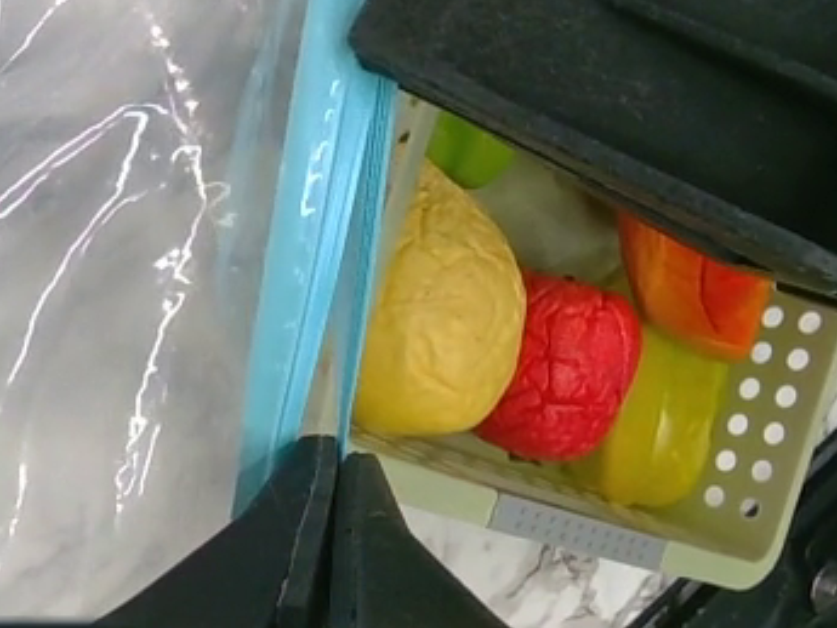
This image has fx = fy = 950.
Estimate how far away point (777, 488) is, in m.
0.351
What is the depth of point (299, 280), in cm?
14.3
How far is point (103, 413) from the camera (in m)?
0.289
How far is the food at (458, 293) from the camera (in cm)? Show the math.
True size: about 6.7 cm
Opposite edges: (414, 434), (484, 214)
Size in pixels = sqrt((484 - 414)^2 + (434 - 214)^2) = 231 px
Distance from the camera = focal length * true size / size in pixels = 950 * 6.7 / 231 = 27.6 cm
